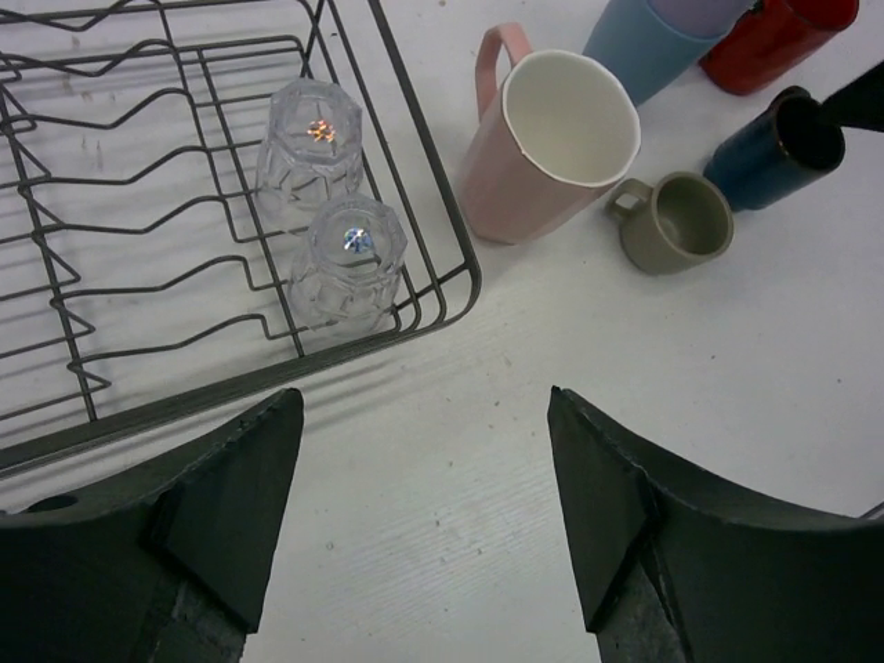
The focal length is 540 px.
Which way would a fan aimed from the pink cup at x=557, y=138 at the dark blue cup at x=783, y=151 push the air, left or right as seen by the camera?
Right.
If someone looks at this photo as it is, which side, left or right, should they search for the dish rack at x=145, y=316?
Left.
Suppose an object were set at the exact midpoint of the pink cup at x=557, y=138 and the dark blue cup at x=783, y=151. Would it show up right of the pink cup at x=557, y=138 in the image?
Yes.
